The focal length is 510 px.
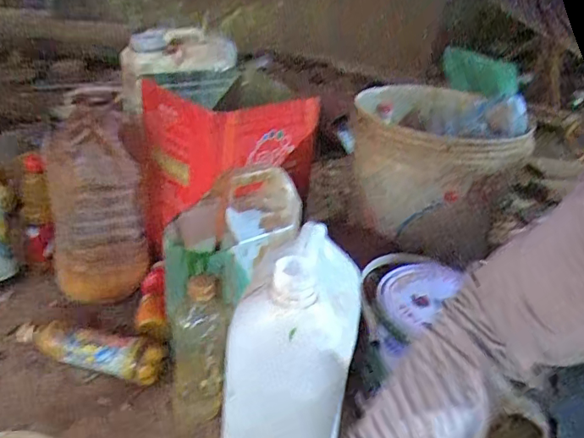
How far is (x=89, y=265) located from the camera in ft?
2.670

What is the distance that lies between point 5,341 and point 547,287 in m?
0.747

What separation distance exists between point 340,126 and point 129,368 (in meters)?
0.996

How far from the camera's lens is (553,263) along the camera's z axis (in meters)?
0.315

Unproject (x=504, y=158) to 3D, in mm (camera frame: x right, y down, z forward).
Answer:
(334, -95, 806)

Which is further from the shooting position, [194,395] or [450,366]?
[194,395]

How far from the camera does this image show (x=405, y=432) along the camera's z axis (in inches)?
12.72

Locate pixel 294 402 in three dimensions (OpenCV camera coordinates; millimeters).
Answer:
(2, 179, 499)

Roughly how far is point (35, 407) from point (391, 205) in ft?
1.962

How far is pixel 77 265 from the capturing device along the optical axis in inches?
31.67

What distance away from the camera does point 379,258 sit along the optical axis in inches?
28.87

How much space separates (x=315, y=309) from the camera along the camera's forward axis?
18.29 inches

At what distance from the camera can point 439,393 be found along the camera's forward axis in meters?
0.335

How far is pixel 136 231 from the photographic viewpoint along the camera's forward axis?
836mm

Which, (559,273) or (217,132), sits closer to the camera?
(559,273)

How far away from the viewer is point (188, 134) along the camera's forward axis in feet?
2.539

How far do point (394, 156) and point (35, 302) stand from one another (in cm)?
63.6

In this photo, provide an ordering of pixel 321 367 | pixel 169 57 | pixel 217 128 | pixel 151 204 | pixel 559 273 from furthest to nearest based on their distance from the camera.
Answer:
pixel 169 57 > pixel 151 204 > pixel 217 128 > pixel 321 367 > pixel 559 273

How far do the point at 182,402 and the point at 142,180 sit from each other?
35.0cm

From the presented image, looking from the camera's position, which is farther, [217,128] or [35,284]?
[35,284]

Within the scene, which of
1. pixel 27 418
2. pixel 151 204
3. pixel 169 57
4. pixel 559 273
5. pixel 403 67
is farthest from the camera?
pixel 403 67

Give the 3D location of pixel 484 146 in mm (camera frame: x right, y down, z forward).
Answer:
(292, -110, 776)

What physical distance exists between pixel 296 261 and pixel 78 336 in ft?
1.315
